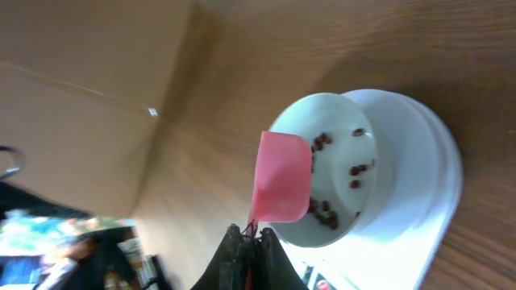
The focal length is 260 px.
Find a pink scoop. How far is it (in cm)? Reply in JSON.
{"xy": [284, 159], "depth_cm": 11.0}
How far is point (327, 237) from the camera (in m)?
0.196
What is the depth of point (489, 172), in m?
0.180
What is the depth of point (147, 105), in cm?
90.4
